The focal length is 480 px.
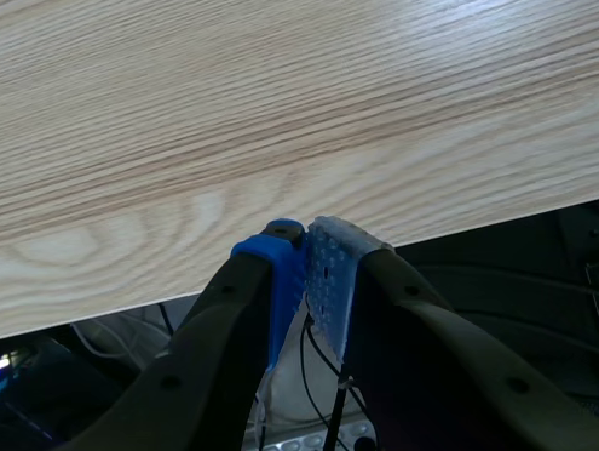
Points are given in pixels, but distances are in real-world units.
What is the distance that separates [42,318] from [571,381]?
0.37 meters

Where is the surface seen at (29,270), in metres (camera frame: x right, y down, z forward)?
(-0.105, 0.018, 0.178)

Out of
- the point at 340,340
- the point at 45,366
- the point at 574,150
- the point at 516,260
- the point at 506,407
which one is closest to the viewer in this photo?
the point at 506,407

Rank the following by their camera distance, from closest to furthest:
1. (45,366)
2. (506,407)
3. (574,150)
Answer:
(506,407), (574,150), (45,366)

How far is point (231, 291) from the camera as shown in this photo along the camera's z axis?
0.09 m

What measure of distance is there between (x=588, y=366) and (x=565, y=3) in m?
0.31

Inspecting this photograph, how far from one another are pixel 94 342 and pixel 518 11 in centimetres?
94.7

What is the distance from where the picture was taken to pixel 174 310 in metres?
0.96

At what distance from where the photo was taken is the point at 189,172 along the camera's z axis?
6.73 inches

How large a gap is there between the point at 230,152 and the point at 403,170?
6.0cm

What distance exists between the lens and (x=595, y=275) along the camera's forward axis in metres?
0.36

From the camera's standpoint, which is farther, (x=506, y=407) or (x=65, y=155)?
(x=65, y=155)

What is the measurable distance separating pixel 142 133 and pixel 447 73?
0.11 meters

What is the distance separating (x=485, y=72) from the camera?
0.524ft

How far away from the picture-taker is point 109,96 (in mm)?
175

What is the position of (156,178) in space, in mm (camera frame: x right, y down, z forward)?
(-53, -17, 172)

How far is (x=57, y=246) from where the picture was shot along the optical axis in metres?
0.18

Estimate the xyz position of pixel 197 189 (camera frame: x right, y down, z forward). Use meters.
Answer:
(-0.037, -0.013, 0.171)

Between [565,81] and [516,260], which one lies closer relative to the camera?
[565,81]

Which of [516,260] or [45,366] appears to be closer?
[516,260]

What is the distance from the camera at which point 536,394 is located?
6.6cm

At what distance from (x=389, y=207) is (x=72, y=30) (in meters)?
0.14

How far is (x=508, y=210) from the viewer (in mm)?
159
